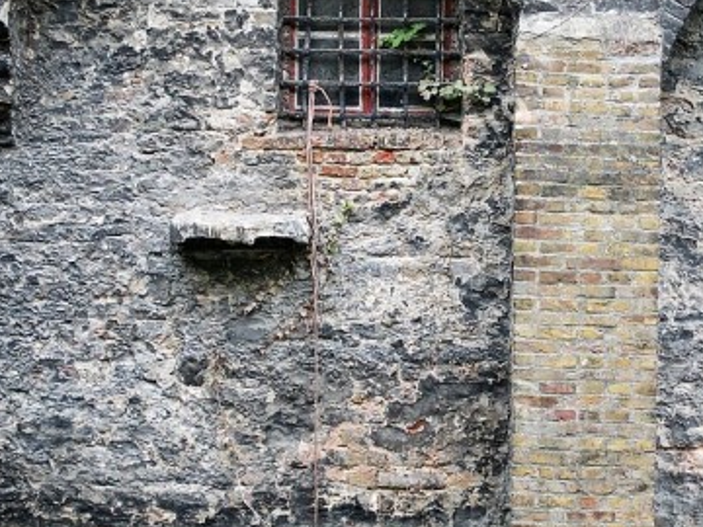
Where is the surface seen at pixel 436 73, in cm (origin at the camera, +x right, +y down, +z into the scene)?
(43, -96, 713)

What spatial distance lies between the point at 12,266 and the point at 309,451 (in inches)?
68.1

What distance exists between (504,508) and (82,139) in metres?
2.79

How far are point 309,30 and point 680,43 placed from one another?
6.11ft

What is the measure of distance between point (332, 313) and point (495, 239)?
89 centimetres

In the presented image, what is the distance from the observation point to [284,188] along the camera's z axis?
7.14 metres

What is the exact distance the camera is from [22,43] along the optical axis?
23.3 feet

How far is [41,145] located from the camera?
7160 mm

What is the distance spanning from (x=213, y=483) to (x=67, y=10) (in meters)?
2.45

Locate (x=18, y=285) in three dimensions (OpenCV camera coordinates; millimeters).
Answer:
(-1635, 108, 7188)

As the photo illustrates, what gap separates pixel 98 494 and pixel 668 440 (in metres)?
2.86

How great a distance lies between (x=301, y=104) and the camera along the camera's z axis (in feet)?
23.7

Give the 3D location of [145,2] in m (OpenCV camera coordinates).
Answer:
(-1.02, -1.29, 7.12)

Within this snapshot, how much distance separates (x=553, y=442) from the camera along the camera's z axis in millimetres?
6585

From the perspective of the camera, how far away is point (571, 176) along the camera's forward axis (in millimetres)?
6521

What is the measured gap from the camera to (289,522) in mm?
7210

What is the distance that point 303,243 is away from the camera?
6974 mm

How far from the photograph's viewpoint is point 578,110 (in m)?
6.51
